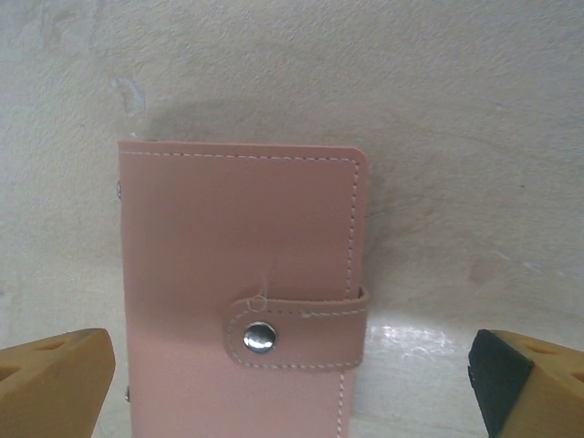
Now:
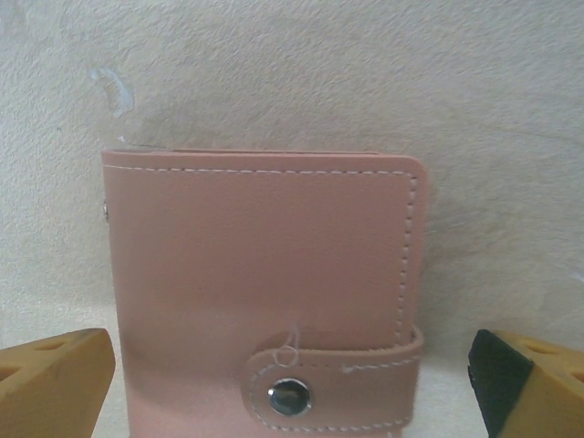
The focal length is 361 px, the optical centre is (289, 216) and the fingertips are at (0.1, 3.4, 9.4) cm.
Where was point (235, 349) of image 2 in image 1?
[217, 299]
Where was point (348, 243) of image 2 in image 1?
[307, 214]
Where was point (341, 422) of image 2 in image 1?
[301, 360]
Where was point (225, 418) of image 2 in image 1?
[208, 355]
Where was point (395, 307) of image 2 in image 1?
[345, 268]
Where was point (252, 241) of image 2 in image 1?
[232, 211]
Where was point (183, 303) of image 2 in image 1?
[177, 261]
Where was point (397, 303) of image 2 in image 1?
[346, 264]
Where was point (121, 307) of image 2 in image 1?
[128, 269]
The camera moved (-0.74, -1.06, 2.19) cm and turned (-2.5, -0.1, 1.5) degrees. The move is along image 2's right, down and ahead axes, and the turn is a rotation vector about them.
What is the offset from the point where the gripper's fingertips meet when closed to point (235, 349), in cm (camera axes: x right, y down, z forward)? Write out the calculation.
In image 1: (217, 299)
Lens distortion: small
Without the rotation = (217, 299) rotated by (2.5, 0.1, -1.5) degrees = (220, 284)
Shift in y = 284 - 349 = -65 px
Pixels from centre = 284 - 216 = 68 px
Depth = (focal length · move down - pixels from centre · move ahead) / shift = (361 · (-1.06) - 68 · 2.19) / (-65) = (-382.66 - 148.92) / (-65) = -531.58 / (-65) = 8.2 cm
Right of the camera = (x - centre x) · depth / focal length = (235 - 289) · 8.2 / 361 = -1.2 cm
Down from the camera = (y - centre y) · depth / focal length = (349 - 216) · 8.2 / 361 = 3.0 cm
From the fingertips = (right, down, depth) - fingertips = (-1.2, 3.0, 8.2) - (0.1, 3.4, 9.4) = (-1.3, -0.4, -1.2) cm
Would closing now pinch that exact spot? yes
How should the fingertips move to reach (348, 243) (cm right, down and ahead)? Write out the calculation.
In image 1: (307, 214)
Lens distortion: small
Without the rotation = (307, 214) rotated by (2.5, 0.1, -1.5) degrees = (307, 198)
Shift in y = 198 - 243 = -45 px
Pixels from centre = 198 - 216 = -18 px
Depth = (focal length · move down - pixels from centre · move ahead) / shift = (361 · (-1.06) - (-18) · 2.19) / (-45) = (-382.66 - (-39.42)) / (-45) = -343.24 / (-45) = 7.6 cm
Right of the camera = (x - centre x) · depth / focal length = (348 - 289) · 7.6 / 361 = 1.2 cm
Down from the camera = (y - centre y) · depth / focal length = (243 - 216) · 7.6 / 361 = 0.6 cm
From the fingertips = (right, down, depth) - fingertips = (1.2, 0.6, 7.6) - (0.1, 3.4, 9.4) = (1.1, -2.8, -1.8) cm
Would closing now pinch that exact spot? no
